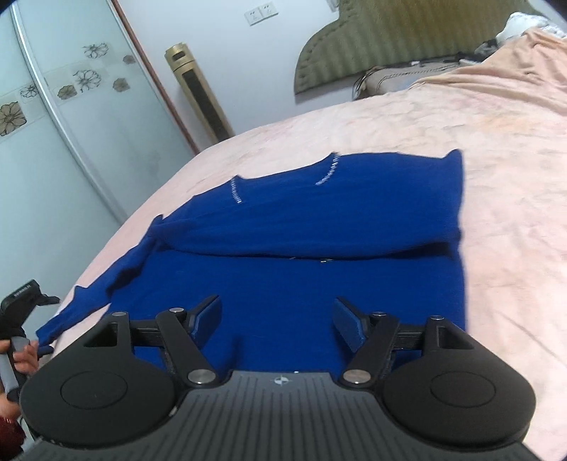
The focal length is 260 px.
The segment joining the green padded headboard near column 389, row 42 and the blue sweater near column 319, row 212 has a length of 1357 millimeters.
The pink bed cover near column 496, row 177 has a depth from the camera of 203 millimeters.
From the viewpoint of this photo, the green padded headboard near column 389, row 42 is 1009 millimeters away.
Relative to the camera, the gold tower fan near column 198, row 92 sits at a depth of 1128 millimeters.
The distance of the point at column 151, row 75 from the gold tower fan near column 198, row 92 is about 495 millimeters.
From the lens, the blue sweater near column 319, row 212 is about 266 millimeters away.
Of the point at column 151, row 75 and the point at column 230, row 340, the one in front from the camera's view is the point at column 230, row 340.
